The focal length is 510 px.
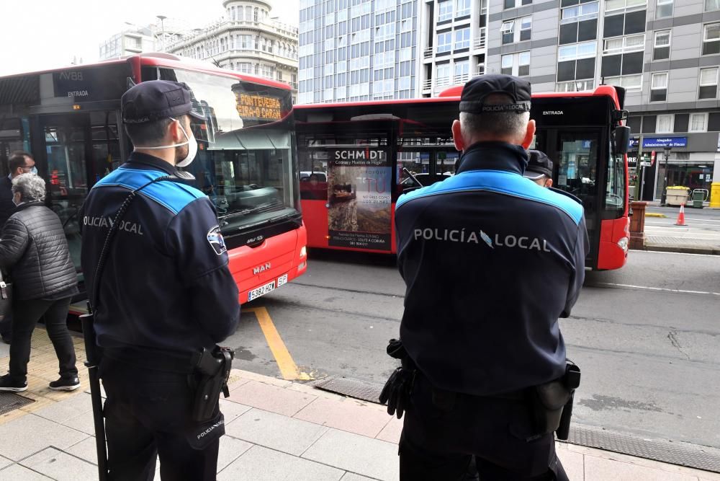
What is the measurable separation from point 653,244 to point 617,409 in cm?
947

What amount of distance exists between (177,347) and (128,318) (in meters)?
0.22

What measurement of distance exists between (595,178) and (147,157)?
7883mm

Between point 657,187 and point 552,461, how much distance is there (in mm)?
39616

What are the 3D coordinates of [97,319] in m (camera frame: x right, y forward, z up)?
(-1.11, 2.17, -0.33)

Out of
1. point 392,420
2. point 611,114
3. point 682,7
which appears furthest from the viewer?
point 682,7

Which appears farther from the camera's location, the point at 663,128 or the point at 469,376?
the point at 663,128

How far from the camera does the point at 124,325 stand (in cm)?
204

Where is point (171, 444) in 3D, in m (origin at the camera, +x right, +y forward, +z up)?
(-0.74, 2.02, -0.80)

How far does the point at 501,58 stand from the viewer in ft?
142

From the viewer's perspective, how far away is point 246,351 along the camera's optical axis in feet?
18.6

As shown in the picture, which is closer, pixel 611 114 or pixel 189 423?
pixel 189 423

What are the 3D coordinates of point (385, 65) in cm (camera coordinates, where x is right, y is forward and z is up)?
(334, 6712, 2287)

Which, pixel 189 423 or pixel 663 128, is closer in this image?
pixel 189 423

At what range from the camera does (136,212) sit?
6.53ft

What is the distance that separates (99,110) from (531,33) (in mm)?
42090

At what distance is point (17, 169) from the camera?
540 cm

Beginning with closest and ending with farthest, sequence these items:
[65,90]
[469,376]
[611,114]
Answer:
[469,376] → [65,90] → [611,114]

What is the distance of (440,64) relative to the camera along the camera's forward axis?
57375 mm

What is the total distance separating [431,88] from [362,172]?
51966 millimetres

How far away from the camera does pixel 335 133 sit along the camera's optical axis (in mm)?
10172

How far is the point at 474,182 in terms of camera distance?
175 cm

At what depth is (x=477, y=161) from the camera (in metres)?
1.80
